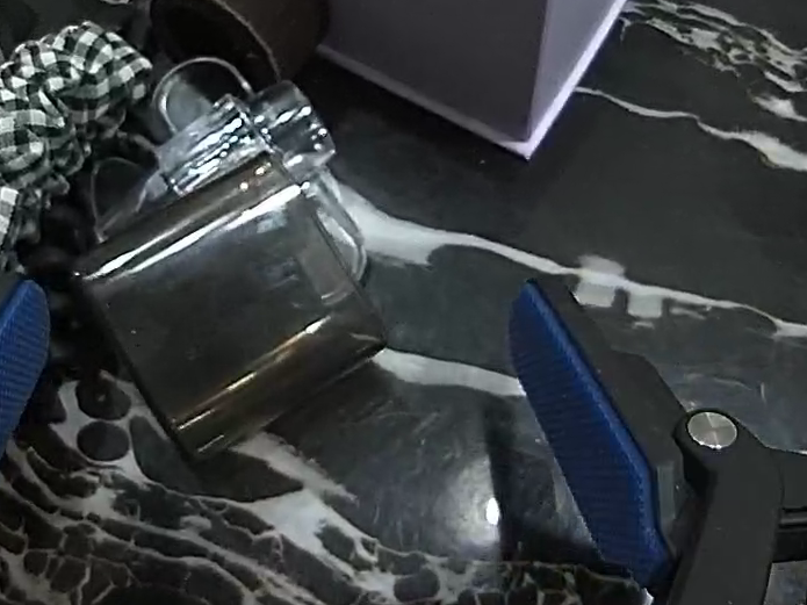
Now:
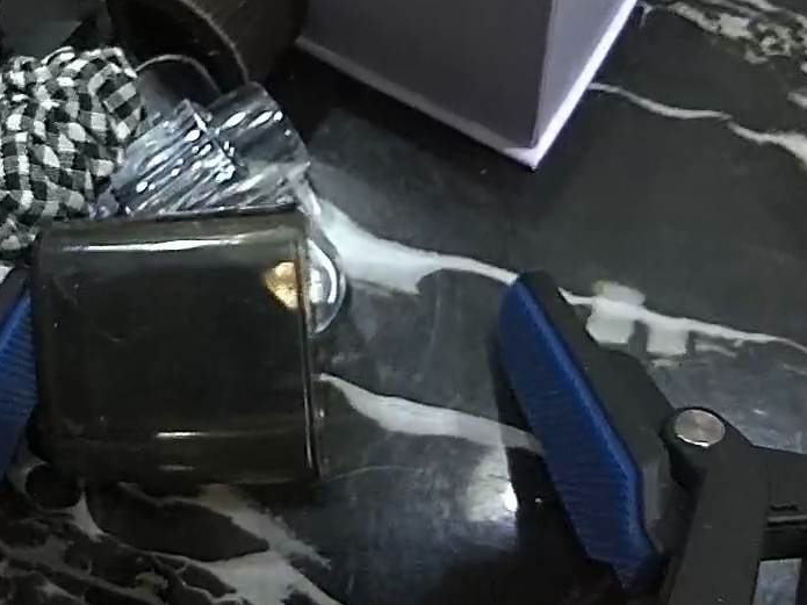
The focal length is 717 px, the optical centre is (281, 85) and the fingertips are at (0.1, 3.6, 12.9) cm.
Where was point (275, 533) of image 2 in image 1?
[308, 474]
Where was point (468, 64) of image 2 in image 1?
[470, 69]
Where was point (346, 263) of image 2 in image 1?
[365, 237]
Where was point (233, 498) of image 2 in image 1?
[270, 444]
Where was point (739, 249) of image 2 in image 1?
[707, 229]
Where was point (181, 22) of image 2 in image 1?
[222, 27]
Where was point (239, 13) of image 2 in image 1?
[276, 20]
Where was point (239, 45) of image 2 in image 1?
[274, 49]
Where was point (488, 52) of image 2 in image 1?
[488, 59]
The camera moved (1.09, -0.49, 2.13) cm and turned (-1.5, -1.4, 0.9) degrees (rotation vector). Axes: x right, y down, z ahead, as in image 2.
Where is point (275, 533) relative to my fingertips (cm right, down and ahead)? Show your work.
In image 1: (308, 474)
Lens distortion: too large to triangulate
Estimated depth ~ 11.0 cm
Right of the camera ~ -0.1 cm
Down from the camera ~ 8.0 cm
From the fingertips = (right, down, depth) - fingertips = (-0.1, 8.0, 11.0) - (0.1, 3.6, 12.9) = (-0.2, 4.4, -1.9) cm
Between the fingers? no
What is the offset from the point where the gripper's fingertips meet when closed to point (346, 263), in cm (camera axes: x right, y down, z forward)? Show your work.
In image 1: (365, 237)
Lens distortion: small
Without the rotation = (365, 237) rotated by (1.5, 1.4, -0.9) degrees = (385, 216)
Parallax in y = 216 - 263 = -47 px
Pixels from centre = 216 - 85 = 131 px
Depth = (focal length * move down - pixels from centre * move ahead) / parallax = (717 * (-0.49) - 131 * 2.13) / (-47) = (-351.33 - 279.03) / (-47) = -630.36 / (-47) = 13.4 cm
Right of the camera = (x - centre x) * depth / focal length = (346 - 281) * 13.4 / 717 = 1.2 cm
Down from the camera = (y - centre y) * depth / focal length = (263 - 85) * 13.4 / 717 = 3.3 cm
From the fingertips = (right, down, depth) - fingertips = (1.2, 3.3, 13.4) - (0.1, 3.6, 12.9) = (1.1, -0.3, 0.5) cm
Between the fingers? maybe
